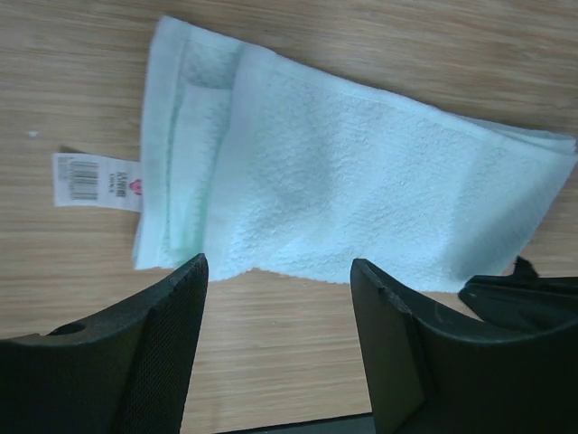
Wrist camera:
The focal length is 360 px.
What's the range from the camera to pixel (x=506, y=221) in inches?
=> about 9.2 in
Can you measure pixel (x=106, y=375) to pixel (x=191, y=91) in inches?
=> about 5.3 in
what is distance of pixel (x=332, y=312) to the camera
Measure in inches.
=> about 11.0 in
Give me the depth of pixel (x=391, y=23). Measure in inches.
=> about 6.7 in
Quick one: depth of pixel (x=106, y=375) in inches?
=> about 2.4 in
